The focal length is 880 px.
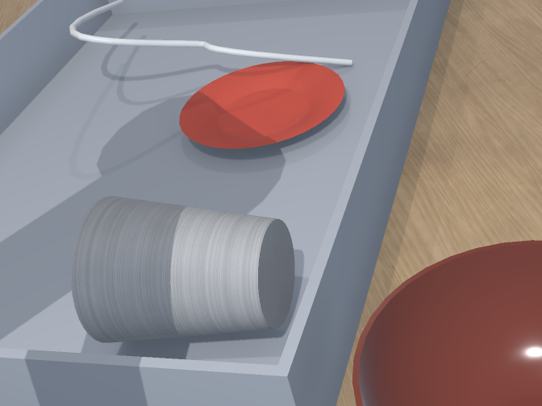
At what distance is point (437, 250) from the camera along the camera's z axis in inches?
22.76

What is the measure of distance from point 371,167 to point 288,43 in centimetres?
33.7

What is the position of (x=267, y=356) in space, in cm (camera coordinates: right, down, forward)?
(-0.2, 9.2, 52.8)

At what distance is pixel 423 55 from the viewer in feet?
2.43

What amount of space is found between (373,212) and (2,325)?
26.3 cm

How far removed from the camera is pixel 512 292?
1.559ft

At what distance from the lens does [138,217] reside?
51.9 cm

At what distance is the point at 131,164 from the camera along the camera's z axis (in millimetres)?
745

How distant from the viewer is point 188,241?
501 mm

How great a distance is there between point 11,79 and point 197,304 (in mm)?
450

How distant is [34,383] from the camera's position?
473mm

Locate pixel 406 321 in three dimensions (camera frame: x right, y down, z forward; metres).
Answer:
(0.071, 0.062, 0.461)

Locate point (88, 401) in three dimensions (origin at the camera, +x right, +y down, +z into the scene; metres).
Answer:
(-0.096, 0.105, 0.470)

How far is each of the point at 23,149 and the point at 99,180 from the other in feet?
0.37

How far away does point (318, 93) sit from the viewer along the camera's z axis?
758mm

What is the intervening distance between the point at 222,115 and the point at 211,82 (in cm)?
4.8

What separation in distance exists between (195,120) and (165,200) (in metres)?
0.10

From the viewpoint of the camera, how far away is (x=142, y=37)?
3.149ft
